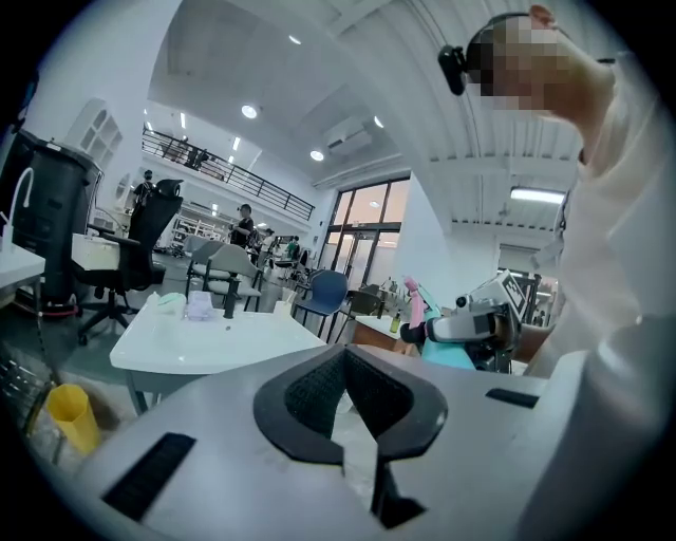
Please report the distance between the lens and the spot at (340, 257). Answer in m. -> Maybe 5.856 m.
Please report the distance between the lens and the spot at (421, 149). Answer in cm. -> The depth is 150.3 cm.
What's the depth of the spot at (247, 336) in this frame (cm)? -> The camera is 52.2 cm from the spot at (247, 336).
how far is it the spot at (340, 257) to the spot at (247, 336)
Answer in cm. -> It comes to 538.6 cm.
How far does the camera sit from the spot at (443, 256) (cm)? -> Approximately 320.9 cm.
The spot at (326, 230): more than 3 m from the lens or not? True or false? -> true
